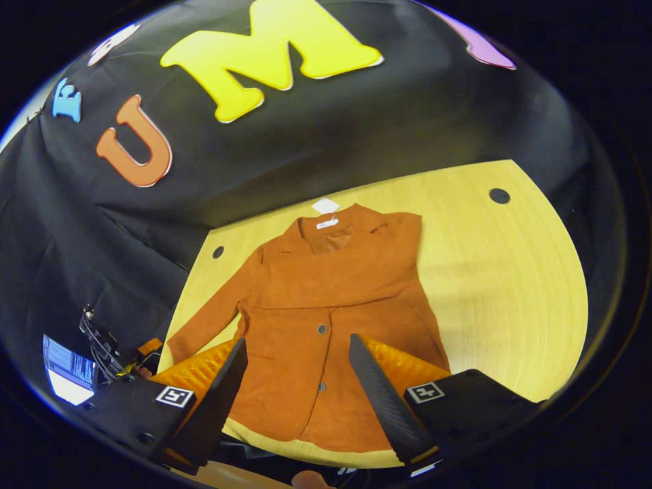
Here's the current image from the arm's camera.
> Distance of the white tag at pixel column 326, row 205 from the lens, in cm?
61.0
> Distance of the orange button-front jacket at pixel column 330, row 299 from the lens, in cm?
39.5
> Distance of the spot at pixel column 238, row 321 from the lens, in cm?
44.4
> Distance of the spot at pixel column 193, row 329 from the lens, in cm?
49.1
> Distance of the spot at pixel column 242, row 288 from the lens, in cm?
51.5
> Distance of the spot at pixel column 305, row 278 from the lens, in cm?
45.2
